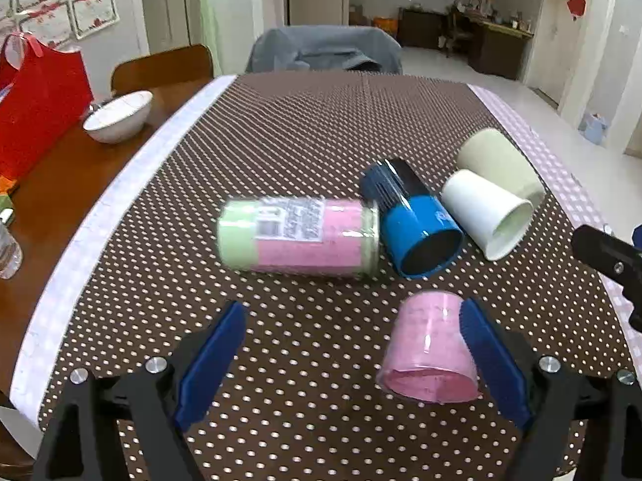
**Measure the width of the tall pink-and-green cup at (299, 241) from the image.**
63mm

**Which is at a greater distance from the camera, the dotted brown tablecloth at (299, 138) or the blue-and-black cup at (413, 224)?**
The dotted brown tablecloth

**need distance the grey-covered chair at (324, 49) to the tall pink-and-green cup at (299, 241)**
867mm

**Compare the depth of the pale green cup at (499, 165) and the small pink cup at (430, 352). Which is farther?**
The pale green cup

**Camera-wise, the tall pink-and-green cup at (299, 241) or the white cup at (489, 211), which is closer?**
The tall pink-and-green cup

